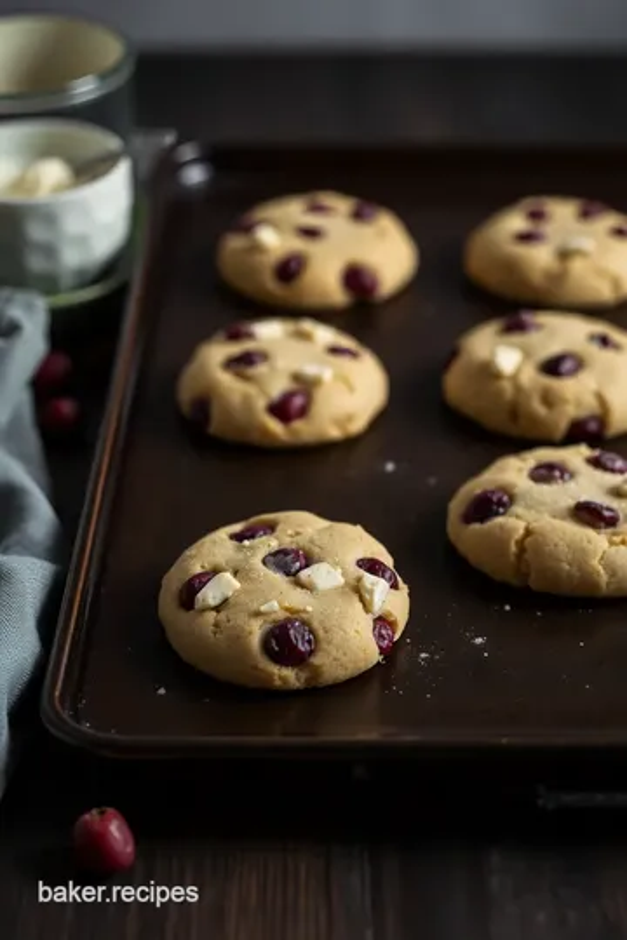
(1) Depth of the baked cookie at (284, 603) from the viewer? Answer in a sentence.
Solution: The distance from the camera to the baked cookie at (284, 603) is 0.624 m.
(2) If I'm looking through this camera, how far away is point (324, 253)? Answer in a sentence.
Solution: The image puts point (324, 253) at a depth of 0.797 m.
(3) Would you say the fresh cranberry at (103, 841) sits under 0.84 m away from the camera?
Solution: yes
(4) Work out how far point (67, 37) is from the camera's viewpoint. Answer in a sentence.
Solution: The distance from the camera to point (67, 37) is 0.818 m.
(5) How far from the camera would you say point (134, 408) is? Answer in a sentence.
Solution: Point (134, 408) is at a depth of 0.746 m.
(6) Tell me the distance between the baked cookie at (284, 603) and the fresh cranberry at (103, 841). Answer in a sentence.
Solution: The distance separating the baked cookie at (284, 603) and the fresh cranberry at (103, 841) is roughly 0.088 m.
